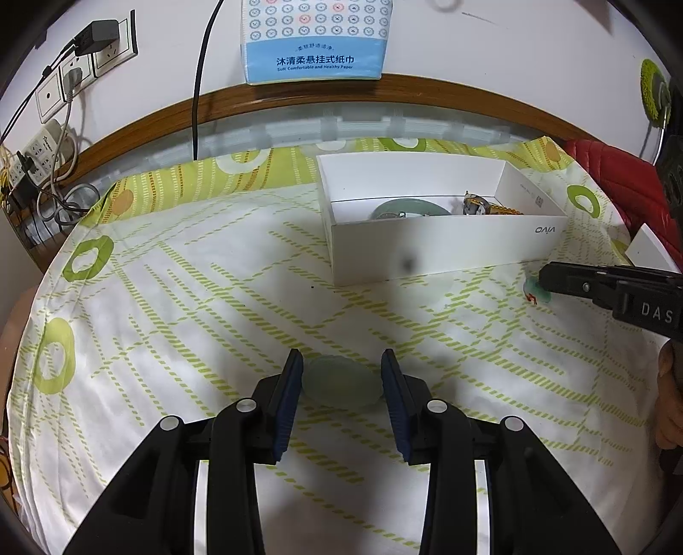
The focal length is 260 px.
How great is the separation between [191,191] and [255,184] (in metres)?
0.07

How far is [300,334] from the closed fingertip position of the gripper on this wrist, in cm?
2.5

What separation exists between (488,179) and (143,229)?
0.34 m

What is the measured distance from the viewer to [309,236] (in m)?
0.18

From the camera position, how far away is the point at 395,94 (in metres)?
0.25

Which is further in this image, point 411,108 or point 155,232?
point 411,108

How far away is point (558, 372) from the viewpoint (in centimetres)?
11.2

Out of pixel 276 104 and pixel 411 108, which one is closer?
pixel 276 104

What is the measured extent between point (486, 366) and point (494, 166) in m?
0.19

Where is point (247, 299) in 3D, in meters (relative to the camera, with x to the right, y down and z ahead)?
(-0.057, 0.006, 0.152)

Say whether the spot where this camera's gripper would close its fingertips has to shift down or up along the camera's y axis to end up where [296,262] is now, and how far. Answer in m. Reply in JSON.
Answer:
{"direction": "up", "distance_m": 0.053}

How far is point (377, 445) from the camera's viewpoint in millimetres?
101

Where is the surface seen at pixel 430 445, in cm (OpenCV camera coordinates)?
(2.6, 4.6, 6.5)

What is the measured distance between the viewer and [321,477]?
0.301 feet

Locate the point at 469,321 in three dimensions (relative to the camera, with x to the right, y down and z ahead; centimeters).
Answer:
(7.4, 1.8, 13.9)

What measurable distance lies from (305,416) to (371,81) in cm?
33.7

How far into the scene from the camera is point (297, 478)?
9.1 cm

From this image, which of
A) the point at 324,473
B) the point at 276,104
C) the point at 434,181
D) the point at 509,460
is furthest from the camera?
the point at 276,104

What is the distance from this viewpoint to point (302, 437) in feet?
0.34

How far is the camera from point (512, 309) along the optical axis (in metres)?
0.14

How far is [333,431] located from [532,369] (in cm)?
11.5

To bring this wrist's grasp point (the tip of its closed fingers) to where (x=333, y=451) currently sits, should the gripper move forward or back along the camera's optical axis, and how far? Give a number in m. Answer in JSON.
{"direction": "back", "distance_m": 0.031}

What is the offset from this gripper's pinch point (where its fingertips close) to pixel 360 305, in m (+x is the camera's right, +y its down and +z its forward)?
(0.011, -0.026, 0.018)

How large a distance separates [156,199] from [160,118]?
12.1 centimetres

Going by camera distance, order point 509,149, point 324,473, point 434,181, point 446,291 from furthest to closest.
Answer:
point 509,149, point 434,181, point 446,291, point 324,473

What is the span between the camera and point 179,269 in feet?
0.55

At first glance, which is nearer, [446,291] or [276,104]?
[446,291]
